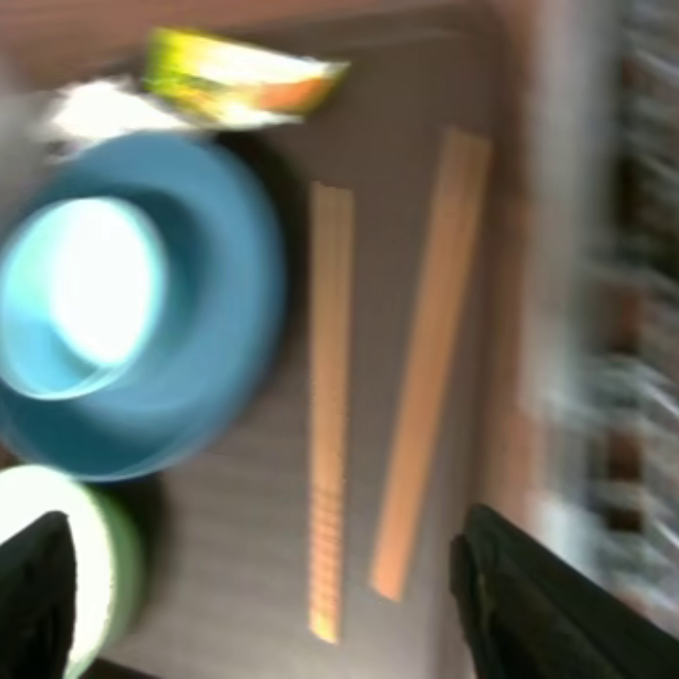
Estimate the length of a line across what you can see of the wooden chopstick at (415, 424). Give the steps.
Physical size ≈ 24.1 cm
Edge pixels: (383, 595), (470, 135)
Apparent size = sqrt((470 - 383)^2 + (595 - 135)^2) = 468 px
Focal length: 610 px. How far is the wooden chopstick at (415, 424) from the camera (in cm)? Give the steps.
Distance from the camera = focal length * physical size / apparent size = 610 * 24.1 / 468 = 31.4 cm
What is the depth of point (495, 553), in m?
0.080
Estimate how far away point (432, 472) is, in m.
0.298
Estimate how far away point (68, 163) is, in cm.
37.4
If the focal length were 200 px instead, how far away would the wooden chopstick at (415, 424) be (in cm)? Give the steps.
Distance from the camera = focal length * physical size / apparent size = 200 * 24.1 / 468 = 10.3 cm
